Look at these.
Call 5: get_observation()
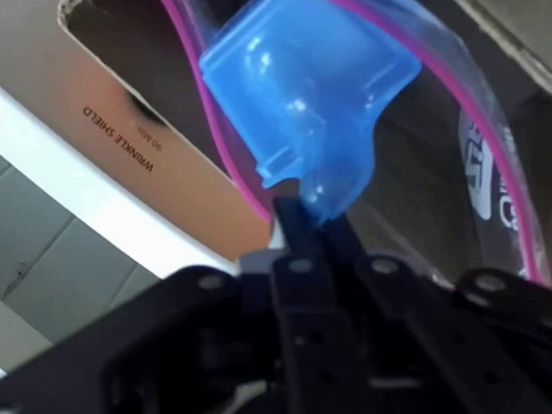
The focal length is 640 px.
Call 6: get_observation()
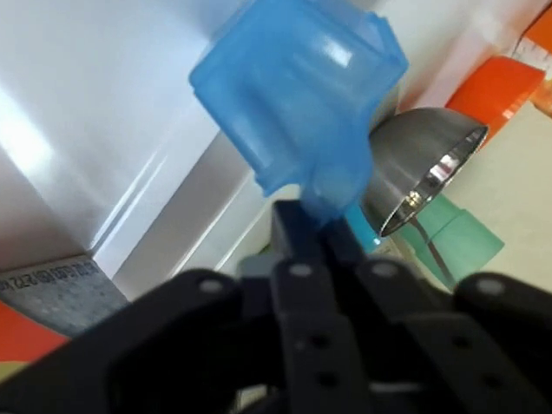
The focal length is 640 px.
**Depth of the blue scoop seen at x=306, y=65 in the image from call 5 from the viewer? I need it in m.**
About 0.156 meters from the camera.

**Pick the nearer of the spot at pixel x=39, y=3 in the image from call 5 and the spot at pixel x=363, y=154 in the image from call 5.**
Going with the spot at pixel x=363, y=154 in the image from call 5.

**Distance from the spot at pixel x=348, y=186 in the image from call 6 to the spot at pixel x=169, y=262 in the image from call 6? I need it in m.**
Somewhere around 0.265 meters.

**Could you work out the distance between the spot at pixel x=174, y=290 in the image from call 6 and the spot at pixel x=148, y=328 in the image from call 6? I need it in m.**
Approximately 0.013 meters.

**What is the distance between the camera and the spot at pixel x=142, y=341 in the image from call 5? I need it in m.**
About 0.102 meters.

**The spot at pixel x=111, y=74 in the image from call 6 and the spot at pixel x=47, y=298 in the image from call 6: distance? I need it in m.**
About 0.098 meters apart.

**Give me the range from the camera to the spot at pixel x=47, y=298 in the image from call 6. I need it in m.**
Approximately 0.250 meters.

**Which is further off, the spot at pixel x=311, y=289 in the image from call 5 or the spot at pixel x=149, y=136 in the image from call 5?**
I think the spot at pixel x=149, y=136 in the image from call 5.

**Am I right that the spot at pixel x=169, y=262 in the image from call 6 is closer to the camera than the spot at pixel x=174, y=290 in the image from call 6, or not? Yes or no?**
No.

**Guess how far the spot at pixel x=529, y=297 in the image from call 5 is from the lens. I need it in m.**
About 0.125 meters from the camera.

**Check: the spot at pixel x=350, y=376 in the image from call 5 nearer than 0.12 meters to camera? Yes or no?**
Yes.

